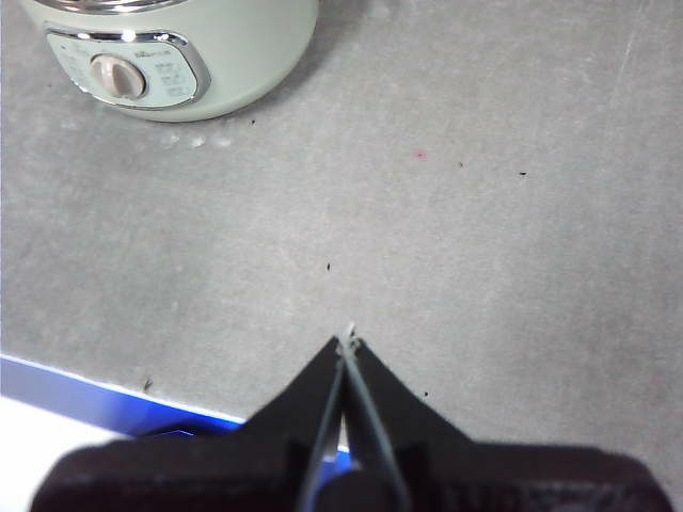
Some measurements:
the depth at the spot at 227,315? Approximately 37.8cm
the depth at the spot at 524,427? Approximately 33.5cm
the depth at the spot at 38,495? Approximately 5.3cm
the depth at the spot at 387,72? Approximately 46.2cm
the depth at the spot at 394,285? Approximately 38.1cm
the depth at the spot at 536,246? Approximately 38.6cm
